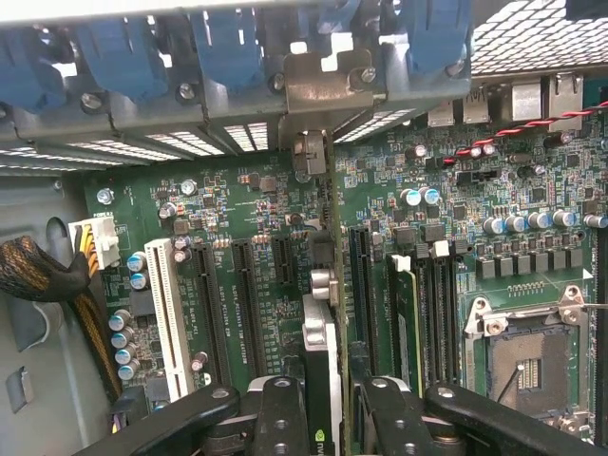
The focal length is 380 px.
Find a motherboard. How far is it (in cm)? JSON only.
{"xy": [505, 260], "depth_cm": 20.2}
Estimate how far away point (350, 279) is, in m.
0.202
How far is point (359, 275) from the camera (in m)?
0.199
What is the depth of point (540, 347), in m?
0.217
